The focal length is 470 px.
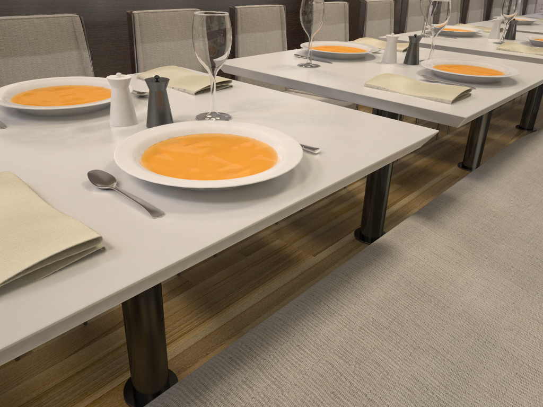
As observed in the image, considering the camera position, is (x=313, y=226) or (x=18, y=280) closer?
(x=18, y=280)

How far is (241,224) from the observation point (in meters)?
0.64

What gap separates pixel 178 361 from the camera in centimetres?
141

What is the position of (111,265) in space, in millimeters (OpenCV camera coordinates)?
(-185, 95, 545)

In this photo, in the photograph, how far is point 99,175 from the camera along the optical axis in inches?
29.5

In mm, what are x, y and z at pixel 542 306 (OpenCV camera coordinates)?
(575, 261, 997)

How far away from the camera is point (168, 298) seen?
167 centimetres

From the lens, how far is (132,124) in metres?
1.02

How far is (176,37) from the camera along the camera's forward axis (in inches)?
79.2

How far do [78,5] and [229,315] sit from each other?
2.09 metres

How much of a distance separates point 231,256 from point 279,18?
1.30 metres

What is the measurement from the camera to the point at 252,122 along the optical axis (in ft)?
3.50

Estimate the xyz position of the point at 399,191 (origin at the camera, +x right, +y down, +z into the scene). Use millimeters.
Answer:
(695, 39, 2550)

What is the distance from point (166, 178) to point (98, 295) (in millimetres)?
235

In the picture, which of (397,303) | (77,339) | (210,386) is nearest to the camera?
(210,386)

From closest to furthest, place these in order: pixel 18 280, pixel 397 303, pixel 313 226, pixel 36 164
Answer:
pixel 18 280 < pixel 36 164 < pixel 397 303 < pixel 313 226

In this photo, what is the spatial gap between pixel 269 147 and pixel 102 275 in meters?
0.42

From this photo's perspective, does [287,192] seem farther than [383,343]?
No

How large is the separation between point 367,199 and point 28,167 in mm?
1461

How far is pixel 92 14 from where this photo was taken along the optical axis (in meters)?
2.79

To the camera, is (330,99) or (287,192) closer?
(287,192)

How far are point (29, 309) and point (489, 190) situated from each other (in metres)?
1.27

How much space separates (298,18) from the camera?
13.6 feet
